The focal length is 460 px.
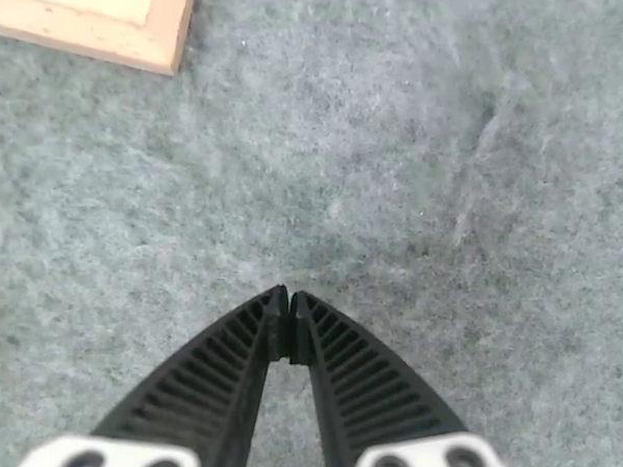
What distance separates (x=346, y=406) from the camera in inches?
3.49

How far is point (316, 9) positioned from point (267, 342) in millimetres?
110

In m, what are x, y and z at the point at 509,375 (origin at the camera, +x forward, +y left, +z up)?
(0.164, -0.070, -0.051)

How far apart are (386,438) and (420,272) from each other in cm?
8.5

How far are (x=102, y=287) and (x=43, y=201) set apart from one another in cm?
3.1

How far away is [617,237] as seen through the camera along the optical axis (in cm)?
17.0

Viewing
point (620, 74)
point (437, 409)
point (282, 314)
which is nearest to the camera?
point (437, 409)

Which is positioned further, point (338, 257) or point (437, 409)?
point (338, 257)

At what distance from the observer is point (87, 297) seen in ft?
0.48

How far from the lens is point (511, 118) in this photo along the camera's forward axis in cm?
16.3

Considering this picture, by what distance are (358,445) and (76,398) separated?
0.342 feet

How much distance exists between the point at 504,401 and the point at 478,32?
0.430ft

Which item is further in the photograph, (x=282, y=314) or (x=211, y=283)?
(x=211, y=283)

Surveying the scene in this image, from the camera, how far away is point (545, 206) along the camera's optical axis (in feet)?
0.54

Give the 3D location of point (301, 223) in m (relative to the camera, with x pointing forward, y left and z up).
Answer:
(0.154, 0.003, 0.003)

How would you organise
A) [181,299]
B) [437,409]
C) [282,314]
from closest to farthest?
[437,409] < [282,314] < [181,299]

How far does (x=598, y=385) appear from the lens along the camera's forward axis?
0.17 meters

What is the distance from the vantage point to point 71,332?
0.14m

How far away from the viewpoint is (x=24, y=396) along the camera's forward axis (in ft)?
0.47

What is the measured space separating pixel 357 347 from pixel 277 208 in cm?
6.1

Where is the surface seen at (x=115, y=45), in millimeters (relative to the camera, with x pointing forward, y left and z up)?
(138, 57, 55)

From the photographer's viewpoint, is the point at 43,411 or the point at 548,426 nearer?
the point at 43,411

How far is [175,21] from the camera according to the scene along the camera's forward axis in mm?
141
